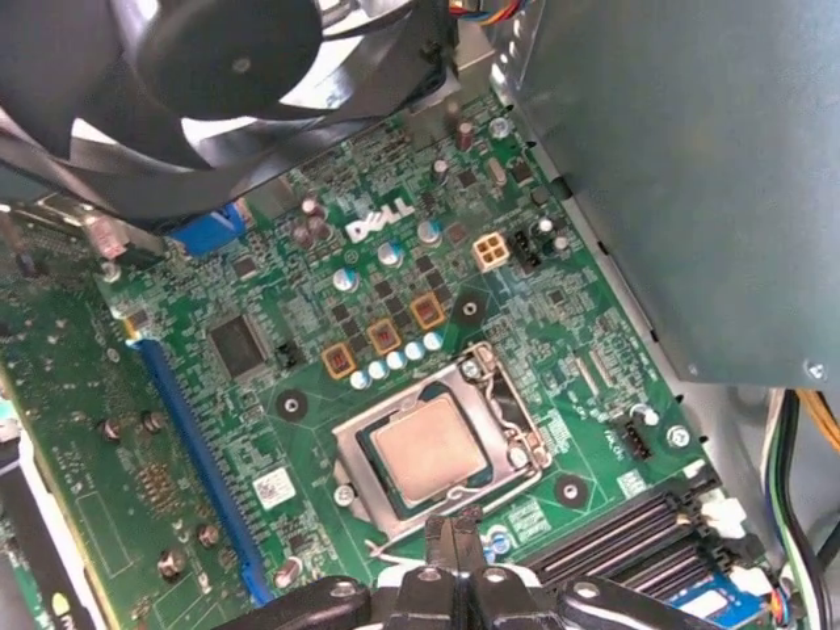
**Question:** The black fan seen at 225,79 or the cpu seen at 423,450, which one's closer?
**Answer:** the black fan

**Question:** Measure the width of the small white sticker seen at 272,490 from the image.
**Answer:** 1.4 centimeters

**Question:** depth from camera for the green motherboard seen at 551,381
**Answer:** 19.1 centimeters

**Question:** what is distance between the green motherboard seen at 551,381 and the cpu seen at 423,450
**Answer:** 5.3 centimeters

